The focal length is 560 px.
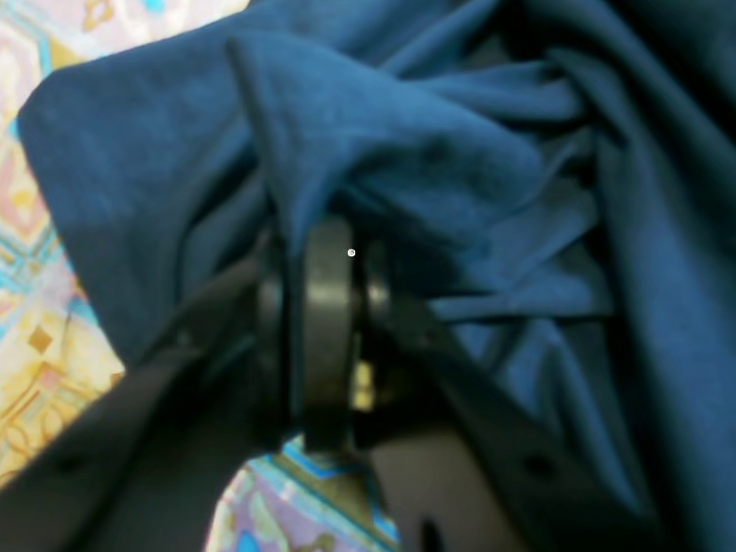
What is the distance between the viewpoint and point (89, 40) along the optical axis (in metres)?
0.21

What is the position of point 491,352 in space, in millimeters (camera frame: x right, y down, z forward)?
(37, 23, 172)

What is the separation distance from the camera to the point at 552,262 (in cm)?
17.6

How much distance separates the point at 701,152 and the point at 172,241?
16.2 cm

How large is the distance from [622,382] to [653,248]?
4.1 cm

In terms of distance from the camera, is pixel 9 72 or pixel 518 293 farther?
pixel 9 72

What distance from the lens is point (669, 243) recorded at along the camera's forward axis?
17.2cm

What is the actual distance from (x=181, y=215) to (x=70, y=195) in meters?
0.04

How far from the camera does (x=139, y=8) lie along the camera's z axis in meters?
0.21

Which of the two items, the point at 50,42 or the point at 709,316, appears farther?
the point at 50,42

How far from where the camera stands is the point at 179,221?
0.17 metres

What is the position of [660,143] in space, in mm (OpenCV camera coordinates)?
(88, -40, 178)

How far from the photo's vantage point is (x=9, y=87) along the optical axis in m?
0.20

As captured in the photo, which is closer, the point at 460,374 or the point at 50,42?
the point at 460,374

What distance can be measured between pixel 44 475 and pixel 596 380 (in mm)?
156

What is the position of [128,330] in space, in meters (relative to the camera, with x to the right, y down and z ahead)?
(-0.079, 0.018, 0.177)

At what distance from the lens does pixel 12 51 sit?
0.21 metres

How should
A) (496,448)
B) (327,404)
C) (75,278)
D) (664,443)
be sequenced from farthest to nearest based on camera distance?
1. (75,278)
2. (664,443)
3. (327,404)
4. (496,448)

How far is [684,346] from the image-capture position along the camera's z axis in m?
0.17

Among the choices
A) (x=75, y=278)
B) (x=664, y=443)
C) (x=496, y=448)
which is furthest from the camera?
(x=75, y=278)

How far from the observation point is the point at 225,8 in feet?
0.69

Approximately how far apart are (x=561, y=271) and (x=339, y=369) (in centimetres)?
10.6

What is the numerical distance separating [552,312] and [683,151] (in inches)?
2.44
